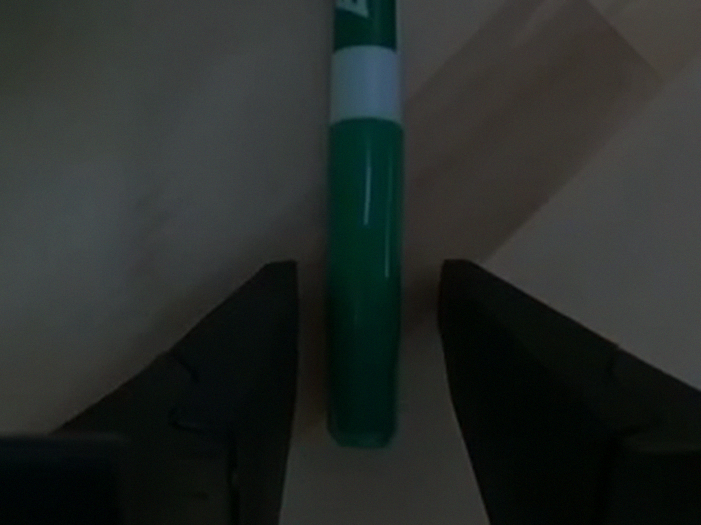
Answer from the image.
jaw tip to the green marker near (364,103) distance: 1.2 inches
